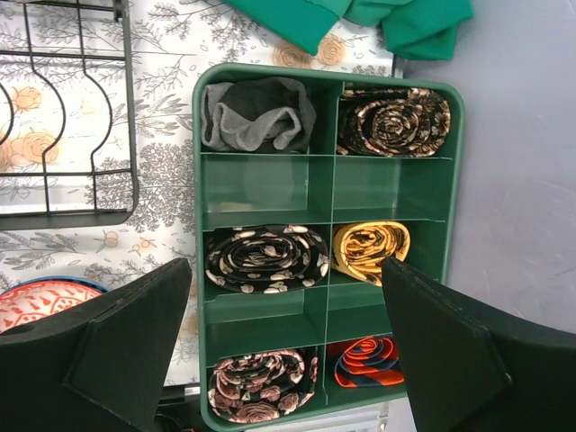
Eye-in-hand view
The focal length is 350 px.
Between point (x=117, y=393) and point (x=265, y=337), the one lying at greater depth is point (x=265, y=337).
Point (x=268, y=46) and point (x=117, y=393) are 32.6cm apart.
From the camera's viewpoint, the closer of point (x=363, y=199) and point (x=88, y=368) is point (x=88, y=368).
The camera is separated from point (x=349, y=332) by 35.6cm.
